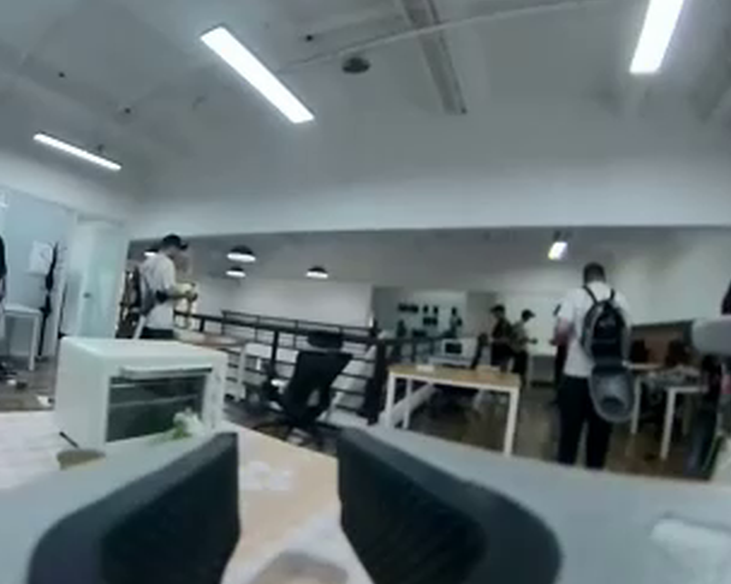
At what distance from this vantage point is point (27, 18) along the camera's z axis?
1963 mm

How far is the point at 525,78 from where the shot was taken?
3177 mm

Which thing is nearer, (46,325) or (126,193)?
(46,325)

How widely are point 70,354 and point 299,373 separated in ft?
7.346

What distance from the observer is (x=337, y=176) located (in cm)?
416.7

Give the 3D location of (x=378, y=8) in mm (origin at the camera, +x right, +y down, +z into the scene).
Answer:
(224, -2325, 2538)

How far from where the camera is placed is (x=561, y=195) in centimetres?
333.5

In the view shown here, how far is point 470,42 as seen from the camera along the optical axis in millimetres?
2741

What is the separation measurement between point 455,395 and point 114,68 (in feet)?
21.068

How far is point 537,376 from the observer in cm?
678.2

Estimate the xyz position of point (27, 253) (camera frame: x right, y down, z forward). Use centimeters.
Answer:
(-460.8, -43.7, 361.9)

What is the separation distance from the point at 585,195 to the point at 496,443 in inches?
103.97

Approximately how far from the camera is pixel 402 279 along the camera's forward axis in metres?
6.303

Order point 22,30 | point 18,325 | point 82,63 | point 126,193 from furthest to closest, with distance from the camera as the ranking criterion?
point 126,193 > point 18,325 > point 82,63 > point 22,30

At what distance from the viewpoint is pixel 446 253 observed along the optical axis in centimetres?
642.6

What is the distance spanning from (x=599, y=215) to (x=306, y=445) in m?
3.351

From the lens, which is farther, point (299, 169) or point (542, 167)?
point (299, 169)

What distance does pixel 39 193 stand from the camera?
3680mm

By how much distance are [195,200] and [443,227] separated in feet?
11.790

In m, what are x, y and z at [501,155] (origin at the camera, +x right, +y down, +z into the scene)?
(1.421, -1.350, 3.574)

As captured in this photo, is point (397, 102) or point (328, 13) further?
point (397, 102)

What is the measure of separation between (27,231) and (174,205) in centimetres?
228.3

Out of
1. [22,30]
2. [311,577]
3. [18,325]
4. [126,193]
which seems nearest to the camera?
[311,577]
